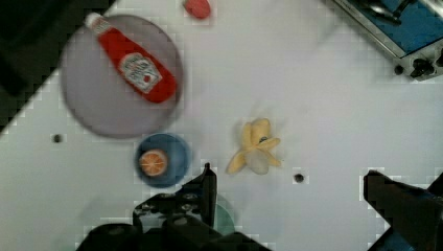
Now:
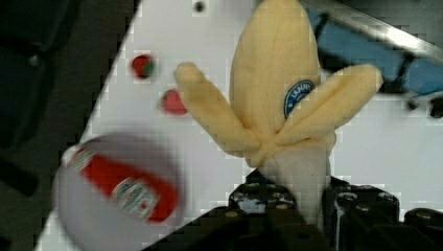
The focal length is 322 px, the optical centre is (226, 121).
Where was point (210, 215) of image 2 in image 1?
on the gripper
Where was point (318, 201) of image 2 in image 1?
moved
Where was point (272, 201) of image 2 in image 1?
on the gripper
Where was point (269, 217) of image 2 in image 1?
on the gripper
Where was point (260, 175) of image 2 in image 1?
on the gripper
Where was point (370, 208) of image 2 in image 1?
on the gripper
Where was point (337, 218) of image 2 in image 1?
on the gripper
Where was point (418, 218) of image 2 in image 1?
on the gripper
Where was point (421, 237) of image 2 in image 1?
on the gripper
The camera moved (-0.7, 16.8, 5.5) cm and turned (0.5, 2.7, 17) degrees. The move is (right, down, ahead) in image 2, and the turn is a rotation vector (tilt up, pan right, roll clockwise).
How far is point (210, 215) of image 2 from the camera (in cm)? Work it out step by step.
Same point in image 1: it moves with the camera, so can't triangulate
Depth by eye ≈ 10.7 cm
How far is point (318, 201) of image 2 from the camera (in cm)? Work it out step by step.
Same point in image 1: it moved, so can't triangulate
Depth by eye ≈ 13.7 cm
